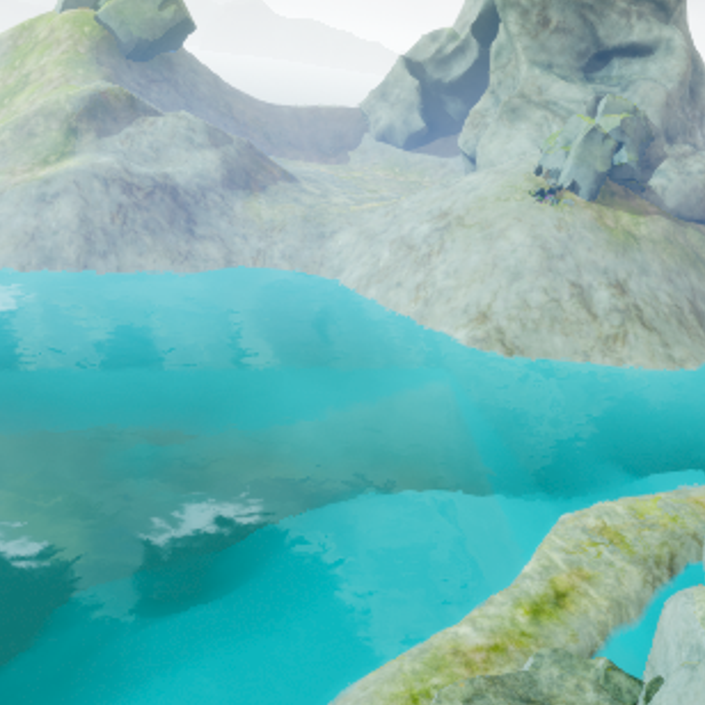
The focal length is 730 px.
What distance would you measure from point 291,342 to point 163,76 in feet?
115

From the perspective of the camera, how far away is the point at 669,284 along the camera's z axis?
128 feet

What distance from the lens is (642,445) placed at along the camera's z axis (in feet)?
110

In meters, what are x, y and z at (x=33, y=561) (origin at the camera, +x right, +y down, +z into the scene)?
(-12.16, 8.04, 30.25)

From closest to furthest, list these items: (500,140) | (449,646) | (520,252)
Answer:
1. (449,646)
2. (520,252)
3. (500,140)

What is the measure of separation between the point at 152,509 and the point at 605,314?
76.3ft

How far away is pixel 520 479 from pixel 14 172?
33.4 m

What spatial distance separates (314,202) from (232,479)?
2409 cm

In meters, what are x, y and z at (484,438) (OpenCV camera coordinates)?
(6.04, 3.79, 32.55)

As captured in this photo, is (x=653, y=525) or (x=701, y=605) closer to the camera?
(x=701, y=605)

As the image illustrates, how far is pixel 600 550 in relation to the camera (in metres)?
20.8

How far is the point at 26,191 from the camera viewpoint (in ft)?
137

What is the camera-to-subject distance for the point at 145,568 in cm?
2618

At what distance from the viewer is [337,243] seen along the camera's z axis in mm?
44778

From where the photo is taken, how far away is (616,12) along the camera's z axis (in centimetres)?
4718

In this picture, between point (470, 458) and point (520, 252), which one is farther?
point (520, 252)

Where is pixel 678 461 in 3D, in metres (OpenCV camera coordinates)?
(15.73, 5.16, 33.78)

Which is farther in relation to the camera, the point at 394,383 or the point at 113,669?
the point at 394,383

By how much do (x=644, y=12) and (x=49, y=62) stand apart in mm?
44154

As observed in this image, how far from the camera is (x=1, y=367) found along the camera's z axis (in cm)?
3607

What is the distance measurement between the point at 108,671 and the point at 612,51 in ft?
155

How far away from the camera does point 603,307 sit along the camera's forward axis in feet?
120

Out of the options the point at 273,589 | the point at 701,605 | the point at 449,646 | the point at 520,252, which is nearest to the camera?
the point at 701,605
